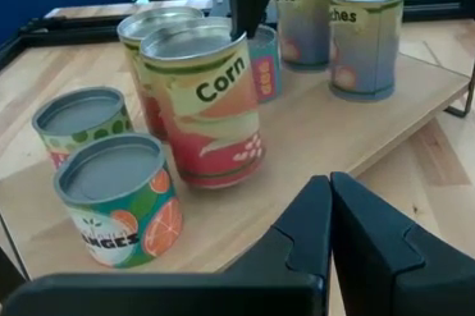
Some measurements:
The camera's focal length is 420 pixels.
Suppose the corn can at <210, 109> and the orange-label can at <118, 198> switched positions. On which side of the corn can at <210, 109> would the orange-label can at <118, 198> then be, left or right?
Answer:
right
Suppose the robot is aiming for the green-topped can at <80, 122> but is positioned above the corn can at <210, 109> by mistake. To fix this, should it move right or left?
Answer:
left
